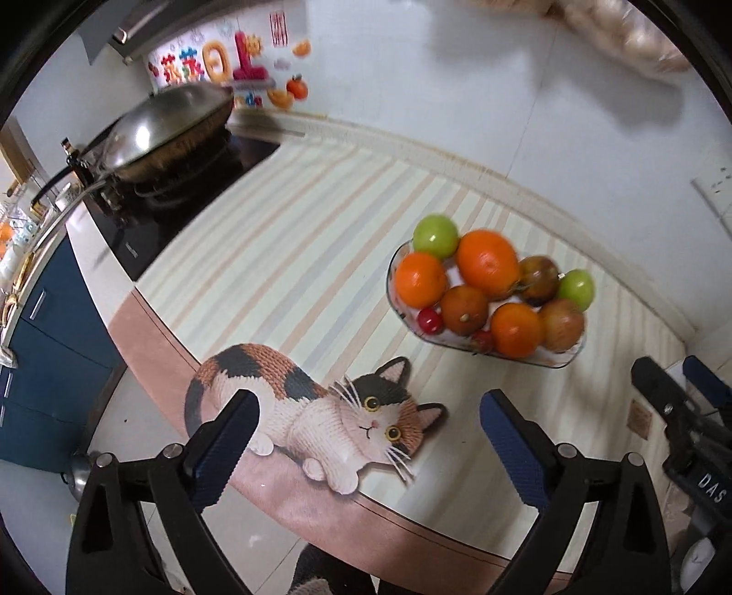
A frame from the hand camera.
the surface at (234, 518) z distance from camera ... 76.9 cm
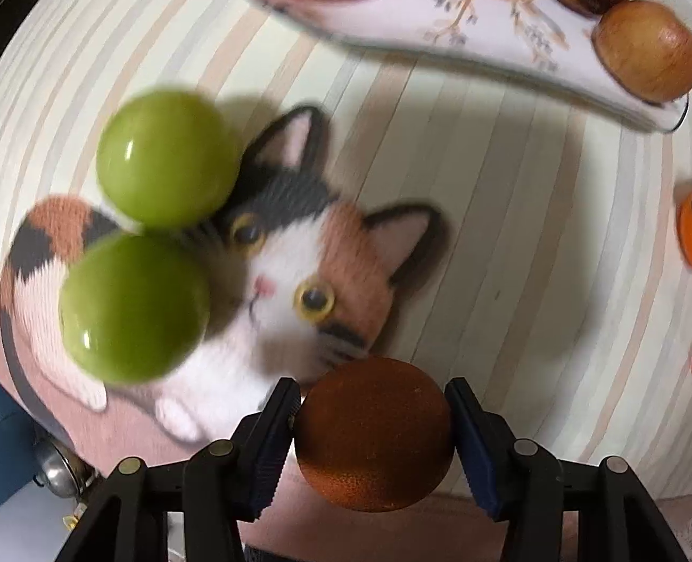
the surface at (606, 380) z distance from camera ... 13.1 cm
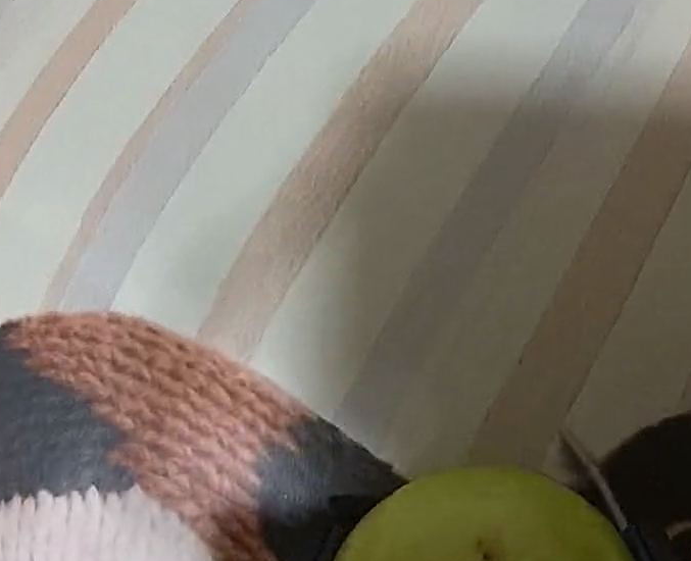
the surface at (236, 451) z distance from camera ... 12.9 cm
